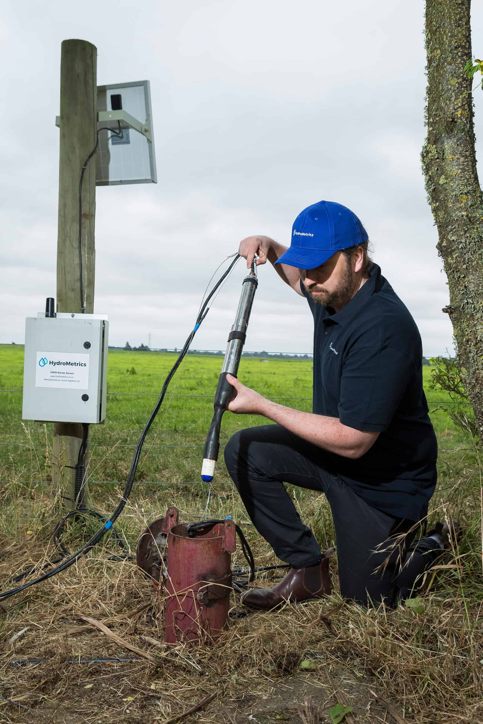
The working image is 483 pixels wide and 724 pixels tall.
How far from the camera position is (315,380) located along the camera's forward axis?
3.19 meters

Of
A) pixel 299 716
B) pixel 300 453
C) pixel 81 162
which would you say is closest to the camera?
pixel 299 716

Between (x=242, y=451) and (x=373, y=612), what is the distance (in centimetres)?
98

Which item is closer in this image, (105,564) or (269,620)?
(269,620)

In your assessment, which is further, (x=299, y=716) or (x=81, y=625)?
(x=81, y=625)

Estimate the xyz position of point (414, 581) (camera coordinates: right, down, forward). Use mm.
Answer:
(814, 1033, 2746)

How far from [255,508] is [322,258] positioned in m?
1.31

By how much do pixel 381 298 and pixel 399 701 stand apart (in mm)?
1626

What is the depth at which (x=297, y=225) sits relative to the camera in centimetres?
275

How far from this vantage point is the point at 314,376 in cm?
317

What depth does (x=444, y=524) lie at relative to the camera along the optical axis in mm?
3131

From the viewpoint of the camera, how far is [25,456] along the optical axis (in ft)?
21.7

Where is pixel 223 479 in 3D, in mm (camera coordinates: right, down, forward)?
(-188, 1250, 6207)

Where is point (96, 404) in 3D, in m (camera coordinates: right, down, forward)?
(-0.89, 0.26, 3.56)

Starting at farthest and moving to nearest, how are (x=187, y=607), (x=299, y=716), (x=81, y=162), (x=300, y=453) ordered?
(x=81, y=162) → (x=300, y=453) → (x=187, y=607) → (x=299, y=716)

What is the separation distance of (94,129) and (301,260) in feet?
6.51

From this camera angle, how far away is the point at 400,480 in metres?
2.74

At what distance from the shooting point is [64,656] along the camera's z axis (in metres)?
2.38

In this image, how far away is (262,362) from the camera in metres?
24.6

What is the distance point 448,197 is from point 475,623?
2343mm

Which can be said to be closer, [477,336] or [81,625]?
[81,625]

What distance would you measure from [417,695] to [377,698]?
5.5 inches

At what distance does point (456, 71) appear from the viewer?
3.48 metres
